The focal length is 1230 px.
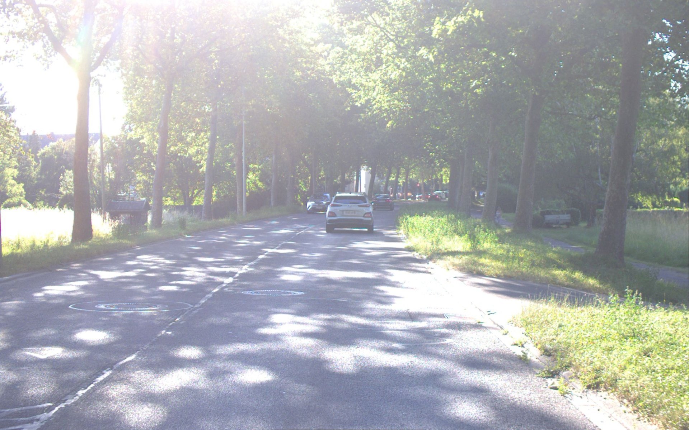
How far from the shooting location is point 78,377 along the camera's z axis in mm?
10148

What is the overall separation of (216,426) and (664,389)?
10.1ft

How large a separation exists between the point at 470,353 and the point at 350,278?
1011 cm

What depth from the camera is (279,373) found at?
10453 mm

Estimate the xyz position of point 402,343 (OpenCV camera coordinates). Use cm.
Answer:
(62, 136, 1265)

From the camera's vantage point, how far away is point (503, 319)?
14850 mm

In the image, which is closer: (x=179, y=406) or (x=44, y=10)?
(x=179, y=406)

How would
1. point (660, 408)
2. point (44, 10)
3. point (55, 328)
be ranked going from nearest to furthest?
point (660, 408) → point (55, 328) → point (44, 10)

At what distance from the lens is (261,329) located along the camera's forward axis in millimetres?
13829

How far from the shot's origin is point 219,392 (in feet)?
31.2

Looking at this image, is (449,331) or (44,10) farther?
(44,10)

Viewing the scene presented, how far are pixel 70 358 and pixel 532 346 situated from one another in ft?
14.9

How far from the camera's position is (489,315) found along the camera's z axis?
1590cm

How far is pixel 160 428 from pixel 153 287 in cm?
1164

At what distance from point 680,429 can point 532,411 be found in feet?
4.72

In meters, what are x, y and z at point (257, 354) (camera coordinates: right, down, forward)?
(-0.80, 1.36, 11.67)

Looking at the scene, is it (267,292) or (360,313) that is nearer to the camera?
(360,313)

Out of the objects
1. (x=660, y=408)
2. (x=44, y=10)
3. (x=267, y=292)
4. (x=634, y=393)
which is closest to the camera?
(x=660, y=408)

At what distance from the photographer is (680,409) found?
7.59m

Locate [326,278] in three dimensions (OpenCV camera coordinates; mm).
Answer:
(-280, 1196, 21759)

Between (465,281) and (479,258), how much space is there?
496 centimetres

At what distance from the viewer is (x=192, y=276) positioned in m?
22.6

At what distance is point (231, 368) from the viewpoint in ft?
35.1
